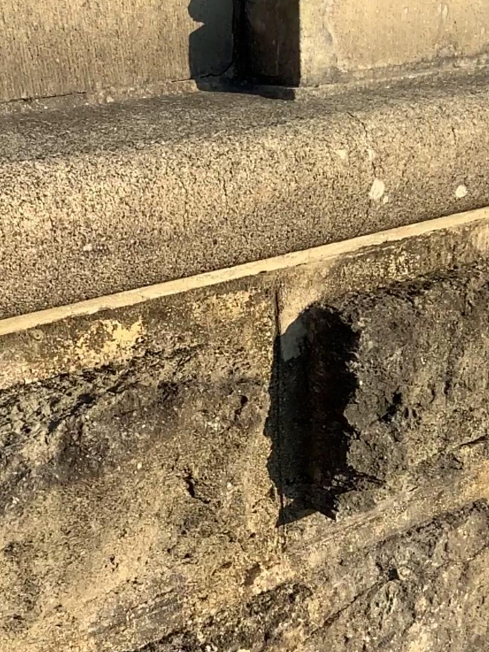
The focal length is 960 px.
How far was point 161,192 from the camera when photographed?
38.4 inches

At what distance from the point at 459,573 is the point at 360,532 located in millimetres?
243

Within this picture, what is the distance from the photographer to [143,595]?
124 cm

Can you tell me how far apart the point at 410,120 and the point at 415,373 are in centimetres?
35

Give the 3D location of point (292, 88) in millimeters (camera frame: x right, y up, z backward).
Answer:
(59, 295, -1237)

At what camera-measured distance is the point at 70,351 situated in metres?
1.10

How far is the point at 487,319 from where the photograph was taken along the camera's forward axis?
1391 mm

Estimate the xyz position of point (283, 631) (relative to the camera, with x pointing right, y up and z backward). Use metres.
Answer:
(0.06, -0.44, -1.35)

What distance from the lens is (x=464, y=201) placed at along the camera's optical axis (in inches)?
49.7

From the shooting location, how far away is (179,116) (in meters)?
1.09

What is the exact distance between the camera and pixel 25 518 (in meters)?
0.94

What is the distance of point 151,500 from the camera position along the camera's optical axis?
1087mm

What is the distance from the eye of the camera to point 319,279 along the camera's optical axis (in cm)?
130

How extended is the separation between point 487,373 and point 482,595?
0.45 meters

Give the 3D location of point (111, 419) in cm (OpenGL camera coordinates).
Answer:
(-14, -10, -101)

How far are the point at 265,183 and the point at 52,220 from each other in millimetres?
251
